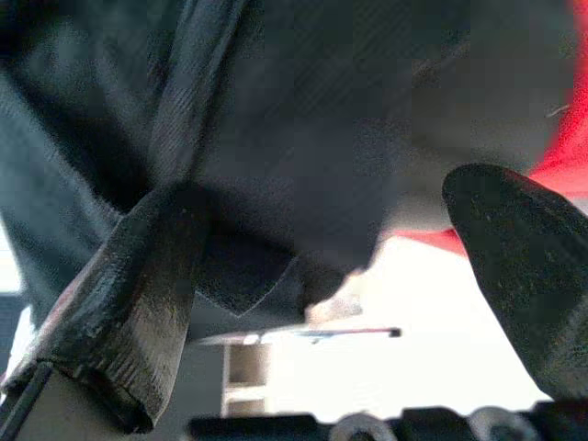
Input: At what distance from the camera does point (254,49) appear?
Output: 3.4 inches
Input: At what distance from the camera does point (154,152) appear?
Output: 3.8 inches
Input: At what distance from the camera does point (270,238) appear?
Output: 4.3 inches
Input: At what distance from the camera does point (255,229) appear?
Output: 4.2 inches
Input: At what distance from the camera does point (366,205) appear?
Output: 4.2 inches
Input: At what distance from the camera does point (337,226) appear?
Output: 4.3 inches
